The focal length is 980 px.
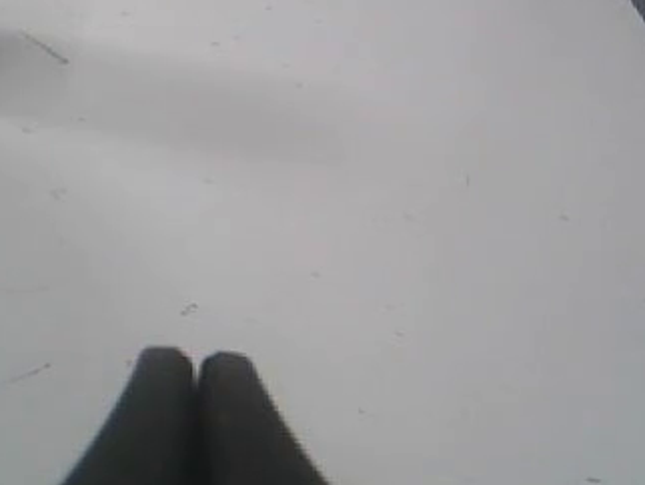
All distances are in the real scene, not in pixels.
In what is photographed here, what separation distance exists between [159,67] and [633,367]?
0.269m

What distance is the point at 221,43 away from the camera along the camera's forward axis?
0.545 metres

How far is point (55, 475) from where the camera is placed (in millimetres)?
80

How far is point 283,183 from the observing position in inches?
18.01

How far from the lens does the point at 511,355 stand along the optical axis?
403 mm

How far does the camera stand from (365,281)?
16.40 inches

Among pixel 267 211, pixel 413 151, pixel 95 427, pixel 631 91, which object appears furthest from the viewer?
pixel 631 91

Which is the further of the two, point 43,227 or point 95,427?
point 43,227

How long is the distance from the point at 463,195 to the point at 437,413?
13.9 centimetres

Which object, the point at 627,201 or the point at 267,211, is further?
the point at 627,201

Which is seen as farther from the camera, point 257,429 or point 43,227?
point 43,227

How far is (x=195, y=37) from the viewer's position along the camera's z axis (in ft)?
1.787

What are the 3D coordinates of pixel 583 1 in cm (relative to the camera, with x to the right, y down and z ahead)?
(17.5, -16.4, 68.6)

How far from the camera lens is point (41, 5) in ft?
1.763

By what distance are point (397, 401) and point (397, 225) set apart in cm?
10.4

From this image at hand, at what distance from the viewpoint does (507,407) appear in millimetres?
381

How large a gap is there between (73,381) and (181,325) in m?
0.246

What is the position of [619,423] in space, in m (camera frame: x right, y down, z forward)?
(0.107, 0.066, 0.388)

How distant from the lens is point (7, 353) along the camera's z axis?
13.59 inches

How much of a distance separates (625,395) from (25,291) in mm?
232

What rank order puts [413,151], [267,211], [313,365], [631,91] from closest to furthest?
[313,365]
[267,211]
[413,151]
[631,91]

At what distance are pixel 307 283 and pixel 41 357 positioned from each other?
0.114 meters

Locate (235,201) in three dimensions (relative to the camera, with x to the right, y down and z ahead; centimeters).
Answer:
(-3.9, -1.8, 43.9)
